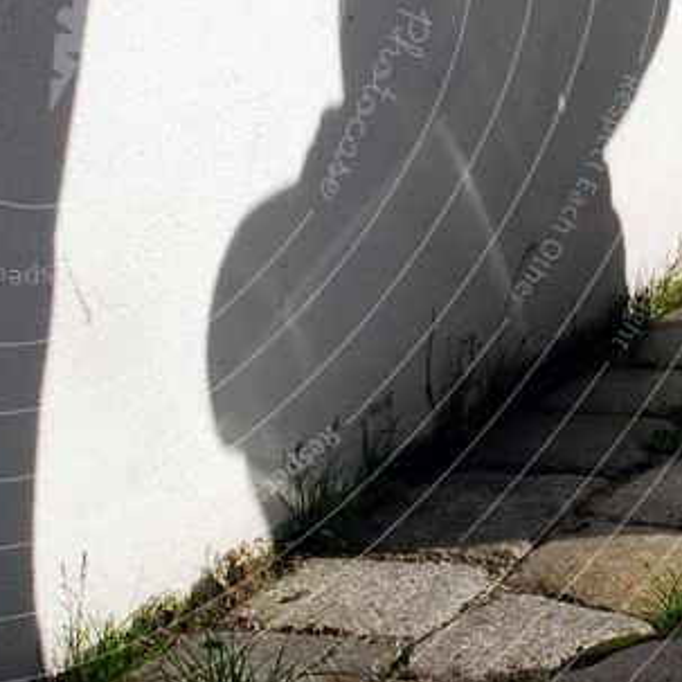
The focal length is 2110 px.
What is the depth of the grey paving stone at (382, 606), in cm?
284.0
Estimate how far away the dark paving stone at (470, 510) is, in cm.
309.4
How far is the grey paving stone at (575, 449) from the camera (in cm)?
330.9
